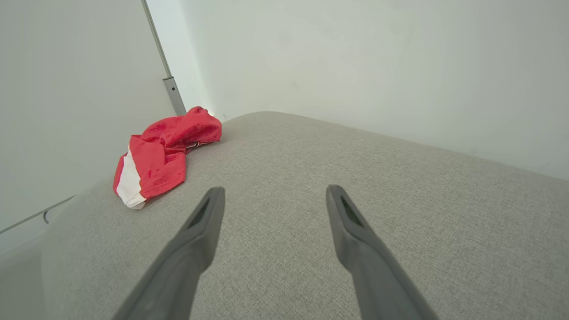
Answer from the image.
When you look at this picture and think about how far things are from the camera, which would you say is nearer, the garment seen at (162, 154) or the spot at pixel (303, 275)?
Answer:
The spot at pixel (303, 275)
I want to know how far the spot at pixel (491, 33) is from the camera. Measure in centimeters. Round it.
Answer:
40 cm
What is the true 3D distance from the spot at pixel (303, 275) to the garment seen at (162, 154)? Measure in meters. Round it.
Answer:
0.32 m
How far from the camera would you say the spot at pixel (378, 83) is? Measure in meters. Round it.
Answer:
0.57 m
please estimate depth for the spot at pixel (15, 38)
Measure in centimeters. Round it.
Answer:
74 cm
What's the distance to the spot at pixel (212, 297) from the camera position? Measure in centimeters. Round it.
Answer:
21 cm
